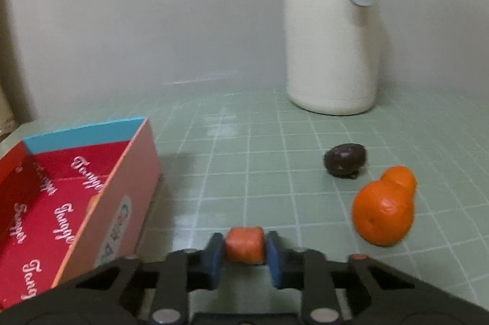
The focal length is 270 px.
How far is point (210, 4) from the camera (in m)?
0.371
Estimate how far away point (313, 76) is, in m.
0.301
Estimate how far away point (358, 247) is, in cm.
15.7
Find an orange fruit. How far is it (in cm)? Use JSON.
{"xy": [382, 208], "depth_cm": 13.9}
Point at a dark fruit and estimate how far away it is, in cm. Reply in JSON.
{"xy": [344, 160], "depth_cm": 20.4}
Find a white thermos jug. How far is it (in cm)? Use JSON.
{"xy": [332, 17], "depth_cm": 24.7}
